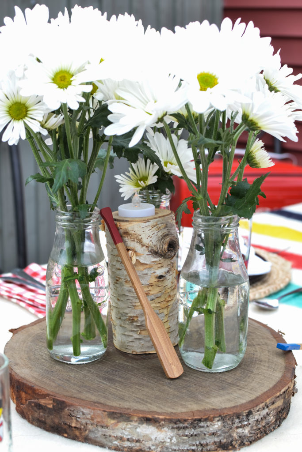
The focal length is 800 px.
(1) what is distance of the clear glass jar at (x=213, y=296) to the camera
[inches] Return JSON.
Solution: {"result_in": 29.9}
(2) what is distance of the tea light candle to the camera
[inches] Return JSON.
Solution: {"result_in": 32.0}
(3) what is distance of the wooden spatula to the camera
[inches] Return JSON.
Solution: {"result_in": 30.8}
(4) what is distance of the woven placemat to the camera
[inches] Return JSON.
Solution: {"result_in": 44.9}
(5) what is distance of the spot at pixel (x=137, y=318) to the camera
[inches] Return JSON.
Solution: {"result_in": 32.2}
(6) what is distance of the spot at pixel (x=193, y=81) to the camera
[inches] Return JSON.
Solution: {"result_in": 25.9}
